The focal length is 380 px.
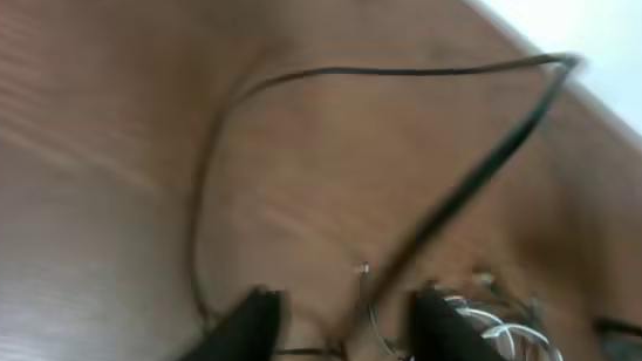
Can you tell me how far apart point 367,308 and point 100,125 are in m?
0.275

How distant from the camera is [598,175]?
568 millimetres

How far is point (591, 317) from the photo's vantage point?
0.540 m

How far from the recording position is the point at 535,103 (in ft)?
1.657

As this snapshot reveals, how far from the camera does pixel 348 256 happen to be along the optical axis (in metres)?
0.362

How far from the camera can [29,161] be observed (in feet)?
0.851

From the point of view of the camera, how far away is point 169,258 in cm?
29.4

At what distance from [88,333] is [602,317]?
2.174 feet

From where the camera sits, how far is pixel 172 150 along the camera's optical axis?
0.298m

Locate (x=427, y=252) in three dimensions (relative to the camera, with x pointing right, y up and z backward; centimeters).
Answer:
(11.5, -7.7, -40.6)

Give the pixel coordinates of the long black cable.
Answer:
(376, 73)

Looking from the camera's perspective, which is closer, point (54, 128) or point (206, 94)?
point (54, 128)

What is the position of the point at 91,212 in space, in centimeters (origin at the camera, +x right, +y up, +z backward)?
(-15.9, -2.2, -27.3)

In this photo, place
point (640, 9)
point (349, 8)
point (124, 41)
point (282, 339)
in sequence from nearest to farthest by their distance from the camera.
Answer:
point (124, 41) → point (282, 339) → point (349, 8) → point (640, 9)

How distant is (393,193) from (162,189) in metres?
0.216

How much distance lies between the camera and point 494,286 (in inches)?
17.73

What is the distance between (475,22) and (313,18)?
227mm

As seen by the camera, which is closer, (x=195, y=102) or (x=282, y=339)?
(x=195, y=102)
